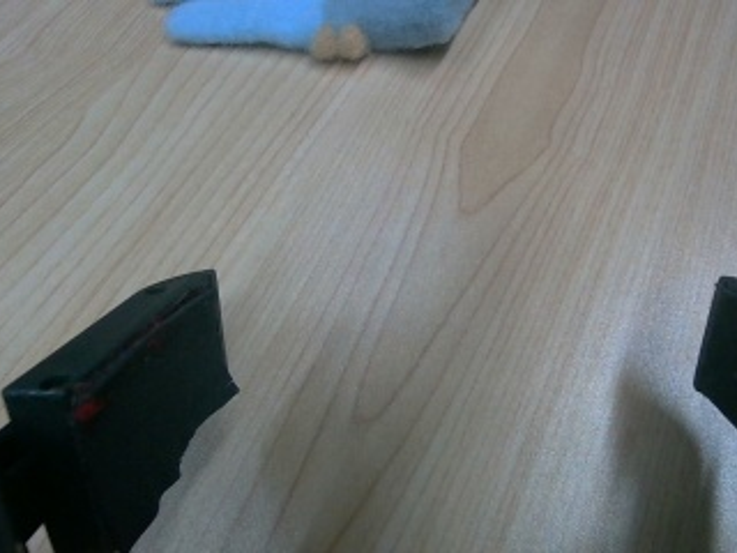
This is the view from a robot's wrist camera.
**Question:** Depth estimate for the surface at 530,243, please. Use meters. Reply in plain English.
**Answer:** The surface at 530,243 sits 0.121 meters from the camera.

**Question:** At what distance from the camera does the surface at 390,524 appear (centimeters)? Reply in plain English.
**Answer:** The estimated depth of the surface at 390,524 from the camera is 9.6 centimeters.

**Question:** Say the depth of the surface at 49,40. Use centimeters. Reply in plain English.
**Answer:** Measured from the camera, the surface at 49,40 is 19.8 centimeters away.

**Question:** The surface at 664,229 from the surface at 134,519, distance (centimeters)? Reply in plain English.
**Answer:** A straight line from the surface at 664,229 to the surface at 134,519 would be 12.3 centimeters long.

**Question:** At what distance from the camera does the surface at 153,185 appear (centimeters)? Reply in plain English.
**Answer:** The camera is separated from the surface at 153,185 by 15.1 centimeters.

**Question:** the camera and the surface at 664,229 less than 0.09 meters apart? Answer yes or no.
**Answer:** No

